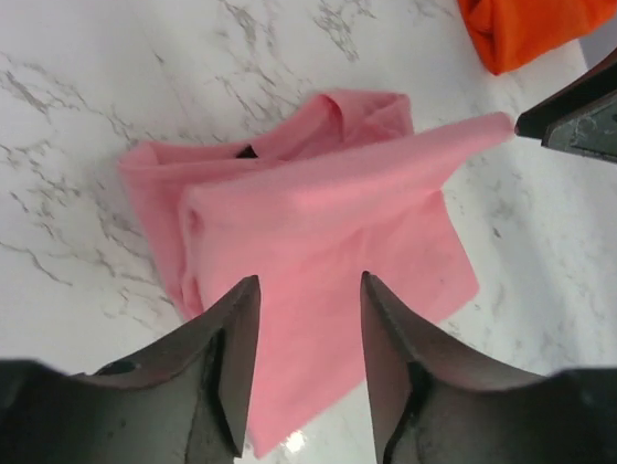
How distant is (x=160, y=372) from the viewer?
71 mm

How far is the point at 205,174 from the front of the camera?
271 mm

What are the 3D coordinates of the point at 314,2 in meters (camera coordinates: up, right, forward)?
(0.181, 0.004, 0.339)

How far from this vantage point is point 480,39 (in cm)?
42.9

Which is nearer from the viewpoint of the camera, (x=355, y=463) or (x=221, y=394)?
(x=221, y=394)

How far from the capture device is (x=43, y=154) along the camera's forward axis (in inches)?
9.53

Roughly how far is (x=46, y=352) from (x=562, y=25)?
55.6cm

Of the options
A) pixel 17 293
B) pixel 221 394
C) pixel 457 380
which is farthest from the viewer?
pixel 17 293

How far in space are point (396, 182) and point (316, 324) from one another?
0.124m

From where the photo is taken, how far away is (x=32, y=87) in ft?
0.791

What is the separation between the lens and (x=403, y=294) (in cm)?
33.3

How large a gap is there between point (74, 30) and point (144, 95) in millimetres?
51

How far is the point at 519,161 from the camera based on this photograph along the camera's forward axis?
18.25 inches

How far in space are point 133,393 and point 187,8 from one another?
296 mm

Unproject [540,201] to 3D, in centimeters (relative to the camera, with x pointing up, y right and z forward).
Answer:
(3.4, 26.0, 47.9)

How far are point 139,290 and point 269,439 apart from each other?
0.432 ft

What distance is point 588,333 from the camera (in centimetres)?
51.7

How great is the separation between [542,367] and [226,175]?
404 millimetres

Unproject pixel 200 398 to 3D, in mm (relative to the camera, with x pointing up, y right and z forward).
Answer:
(-31, -20, 80)

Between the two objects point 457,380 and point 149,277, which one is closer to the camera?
point 457,380

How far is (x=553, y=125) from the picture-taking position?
252 mm

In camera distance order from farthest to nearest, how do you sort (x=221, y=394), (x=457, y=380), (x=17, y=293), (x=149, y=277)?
1. (x=149, y=277)
2. (x=17, y=293)
3. (x=221, y=394)
4. (x=457, y=380)

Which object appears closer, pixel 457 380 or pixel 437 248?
pixel 457 380
